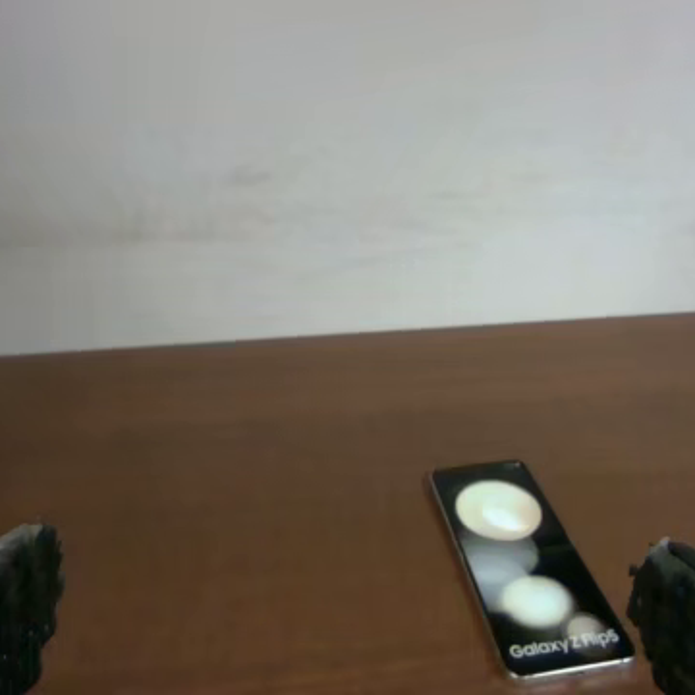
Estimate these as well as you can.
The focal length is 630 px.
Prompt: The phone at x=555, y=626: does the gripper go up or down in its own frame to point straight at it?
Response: down

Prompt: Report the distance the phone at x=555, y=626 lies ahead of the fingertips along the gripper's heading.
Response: ~6.6 inches

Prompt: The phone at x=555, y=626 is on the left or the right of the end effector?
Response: right

